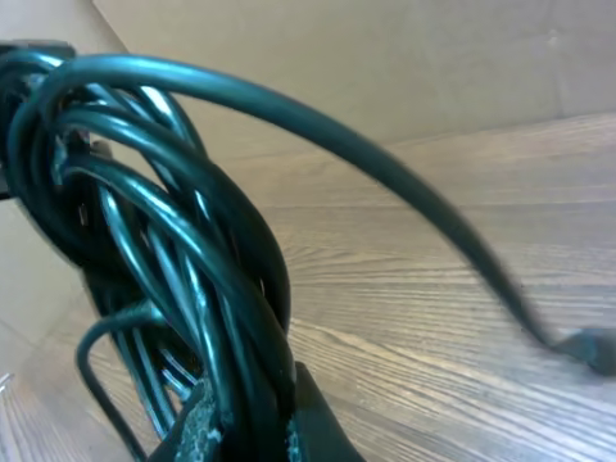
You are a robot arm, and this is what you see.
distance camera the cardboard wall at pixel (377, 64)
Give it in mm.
Maybe 641 mm.
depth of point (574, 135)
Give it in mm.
About 550 mm.
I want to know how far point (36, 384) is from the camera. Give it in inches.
The camera is 29.9 in from point (36, 384).
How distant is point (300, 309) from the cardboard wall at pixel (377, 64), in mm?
Close to 384 mm.
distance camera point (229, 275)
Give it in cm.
About 7.2 cm from the camera.
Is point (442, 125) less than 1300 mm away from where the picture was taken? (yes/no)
yes
